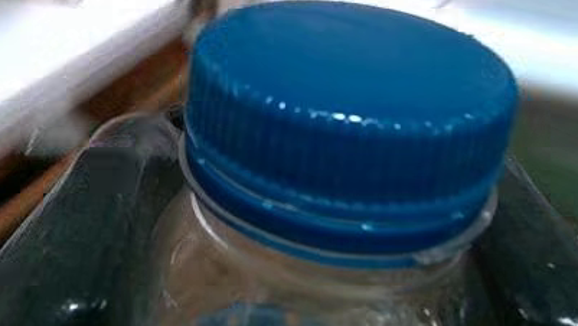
> Is the blue cap at pixel (348, 124) more than 6 cm wide, edge to edge? Reply YES or NO.
NO
